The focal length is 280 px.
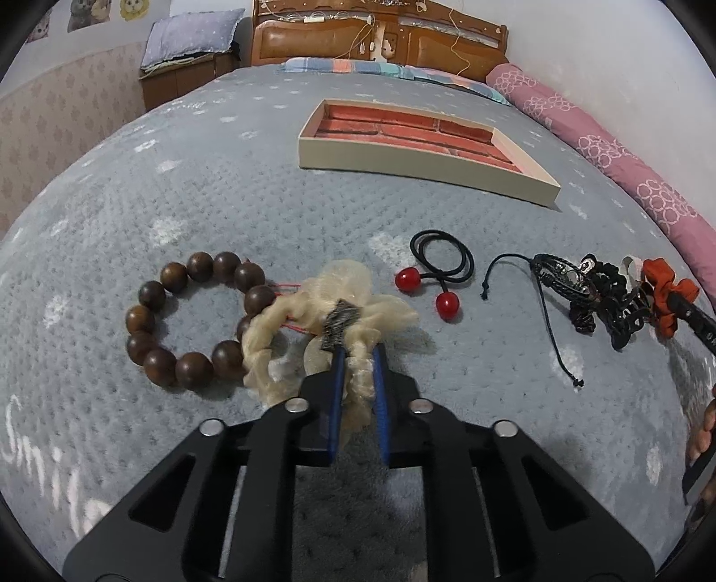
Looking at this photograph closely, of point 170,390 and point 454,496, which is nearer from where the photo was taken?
point 454,496

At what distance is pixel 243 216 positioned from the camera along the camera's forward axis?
8.23 inches

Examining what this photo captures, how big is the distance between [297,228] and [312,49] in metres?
1.79

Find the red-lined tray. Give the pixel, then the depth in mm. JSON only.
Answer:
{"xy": [425, 154], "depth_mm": 264}

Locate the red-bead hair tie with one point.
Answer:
[441,268]

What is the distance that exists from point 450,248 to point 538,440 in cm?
15.4

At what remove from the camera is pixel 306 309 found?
0.411 ft

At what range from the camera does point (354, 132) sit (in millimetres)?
368

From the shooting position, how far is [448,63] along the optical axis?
1311 millimetres

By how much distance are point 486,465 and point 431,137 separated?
0.45 metres

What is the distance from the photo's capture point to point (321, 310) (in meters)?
0.13

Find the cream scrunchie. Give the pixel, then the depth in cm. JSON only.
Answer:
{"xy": [313, 331], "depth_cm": 12.8}

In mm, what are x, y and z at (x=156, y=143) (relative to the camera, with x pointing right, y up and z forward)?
(-340, 239, 328)

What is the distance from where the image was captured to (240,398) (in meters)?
0.12

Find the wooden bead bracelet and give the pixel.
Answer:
[188, 318]

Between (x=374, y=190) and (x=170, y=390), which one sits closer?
(x=170, y=390)

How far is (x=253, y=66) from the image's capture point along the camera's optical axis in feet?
4.19

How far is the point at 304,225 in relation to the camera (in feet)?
0.69

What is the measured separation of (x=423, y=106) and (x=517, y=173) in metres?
0.50

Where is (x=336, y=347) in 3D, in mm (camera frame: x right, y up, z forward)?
(-9, -26, 115)

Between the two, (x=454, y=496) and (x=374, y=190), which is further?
(x=374, y=190)
